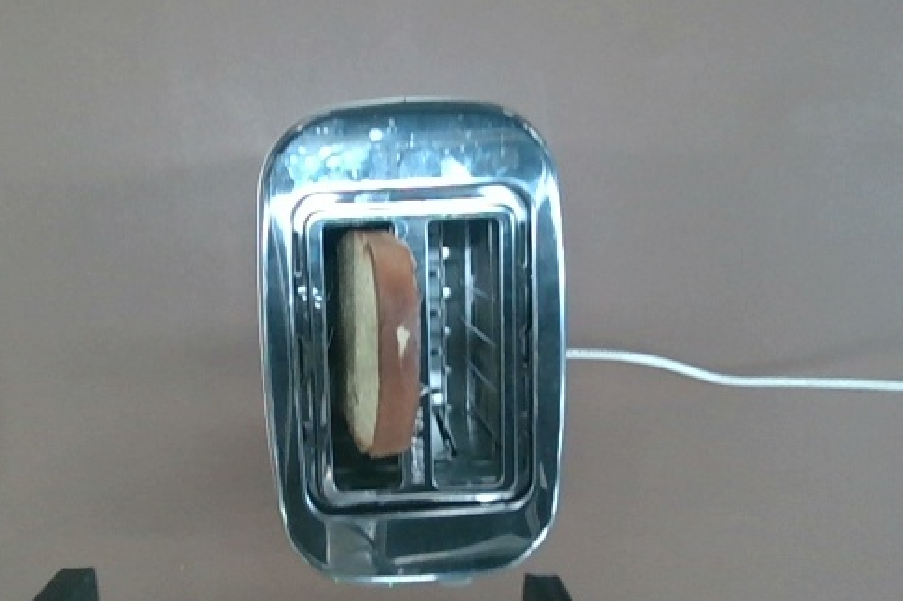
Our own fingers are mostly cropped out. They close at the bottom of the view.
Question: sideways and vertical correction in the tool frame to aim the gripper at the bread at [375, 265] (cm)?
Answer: Go 1.6 cm to the right and 6.9 cm up.

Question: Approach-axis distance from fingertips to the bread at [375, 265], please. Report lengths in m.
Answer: I'd say 0.158 m.

